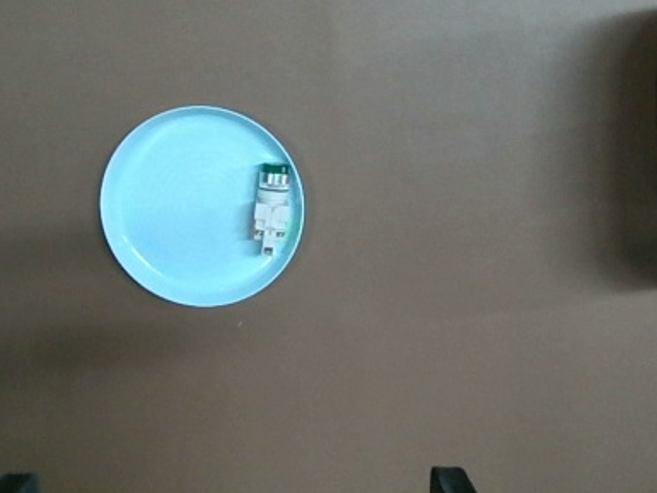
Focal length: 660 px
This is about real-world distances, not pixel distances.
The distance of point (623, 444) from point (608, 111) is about 0.337 m.
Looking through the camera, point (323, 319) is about 0.643 m away.
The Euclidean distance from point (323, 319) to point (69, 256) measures 0.250 m.
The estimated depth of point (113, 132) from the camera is 0.586 m.
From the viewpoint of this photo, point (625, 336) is 0.666 m away.
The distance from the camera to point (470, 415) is 0.678 m.
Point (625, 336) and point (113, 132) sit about 0.527 m from each other.
